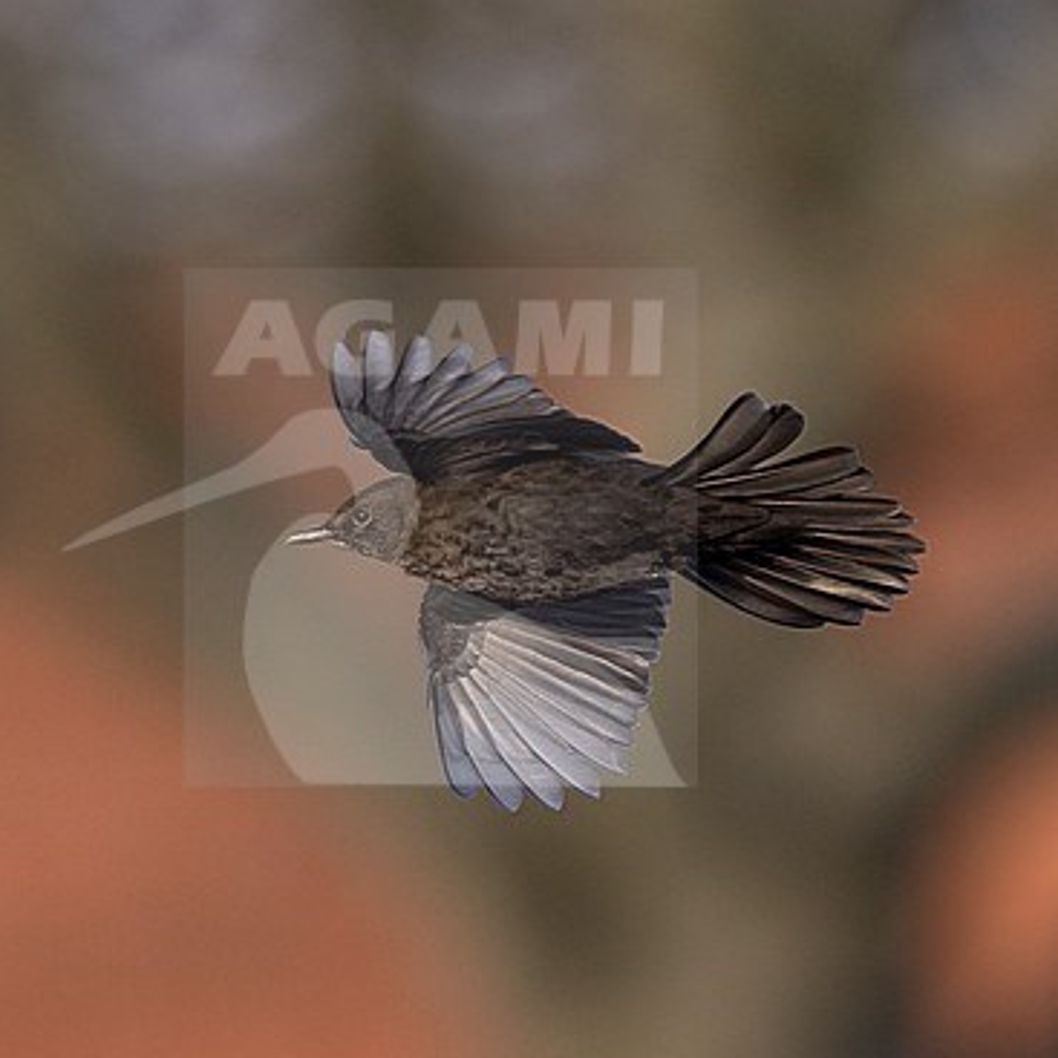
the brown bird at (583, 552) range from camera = 4.2 ft.
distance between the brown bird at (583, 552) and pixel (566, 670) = 0.2 ft.
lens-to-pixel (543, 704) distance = 4.3 ft.
